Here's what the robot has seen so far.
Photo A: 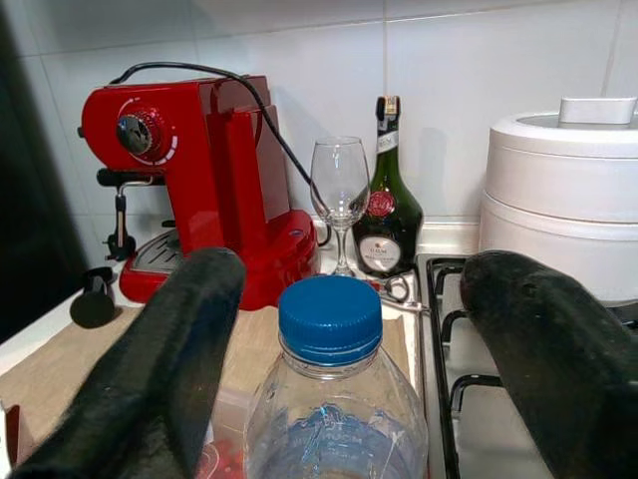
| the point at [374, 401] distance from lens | 12.5 cm |
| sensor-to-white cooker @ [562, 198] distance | 35.4 cm |
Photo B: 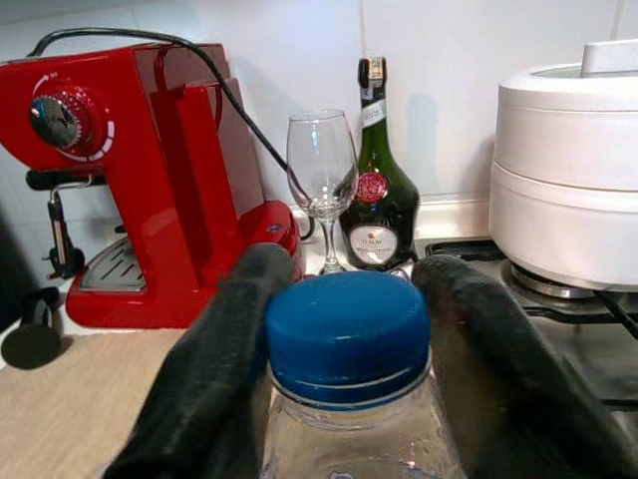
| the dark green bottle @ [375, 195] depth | 45.1 cm |
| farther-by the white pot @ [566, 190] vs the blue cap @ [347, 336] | 24.5 cm |
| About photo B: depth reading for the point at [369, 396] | 7.0 cm |
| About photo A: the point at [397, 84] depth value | 57.8 cm |
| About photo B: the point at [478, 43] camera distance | 47.6 cm |
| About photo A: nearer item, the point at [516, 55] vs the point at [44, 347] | The point at [44, 347] |
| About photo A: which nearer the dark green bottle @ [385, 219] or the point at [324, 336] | The point at [324, 336] |
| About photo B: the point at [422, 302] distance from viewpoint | 7.8 cm |
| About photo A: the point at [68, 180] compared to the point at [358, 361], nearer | The point at [358, 361] |
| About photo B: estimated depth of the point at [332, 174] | 42.9 cm |
